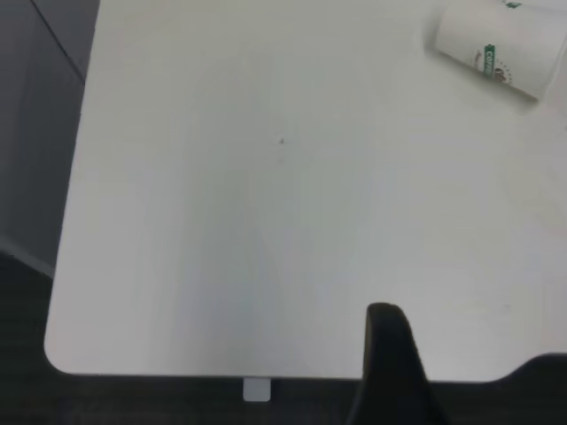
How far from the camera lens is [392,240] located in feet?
1.71

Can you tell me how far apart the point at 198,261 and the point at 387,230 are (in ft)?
0.61

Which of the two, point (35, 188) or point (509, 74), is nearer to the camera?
point (509, 74)

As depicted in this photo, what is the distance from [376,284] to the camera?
1.665 feet

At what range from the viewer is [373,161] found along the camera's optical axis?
0.55 metres

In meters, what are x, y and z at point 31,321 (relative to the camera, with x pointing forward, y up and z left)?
(1.336, -0.251, 0.629)

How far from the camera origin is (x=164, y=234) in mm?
534

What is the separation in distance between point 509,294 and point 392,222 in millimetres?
124

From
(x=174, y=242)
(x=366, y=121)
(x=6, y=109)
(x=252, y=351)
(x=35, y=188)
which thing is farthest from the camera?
(x=35, y=188)

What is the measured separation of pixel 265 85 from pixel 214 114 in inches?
2.49

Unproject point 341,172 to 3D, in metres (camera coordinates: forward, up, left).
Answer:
(0.547, 0.047, -0.053)

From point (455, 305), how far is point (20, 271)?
1.22m

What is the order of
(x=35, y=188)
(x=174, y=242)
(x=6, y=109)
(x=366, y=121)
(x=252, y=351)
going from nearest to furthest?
1. (x=252, y=351)
2. (x=174, y=242)
3. (x=366, y=121)
4. (x=6, y=109)
5. (x=35, y=188)

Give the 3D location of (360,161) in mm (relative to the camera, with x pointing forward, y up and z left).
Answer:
(550, 58, -72)

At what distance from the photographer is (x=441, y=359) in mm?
483

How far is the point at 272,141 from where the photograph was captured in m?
0.56

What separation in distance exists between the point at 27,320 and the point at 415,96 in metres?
1.15

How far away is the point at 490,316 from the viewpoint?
493 mm

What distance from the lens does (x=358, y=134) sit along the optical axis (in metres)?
0.56

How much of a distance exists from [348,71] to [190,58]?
174mm

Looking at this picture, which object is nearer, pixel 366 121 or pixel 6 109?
pixel 366 121

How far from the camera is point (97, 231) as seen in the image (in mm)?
538

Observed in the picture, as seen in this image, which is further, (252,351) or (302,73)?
(302,73)
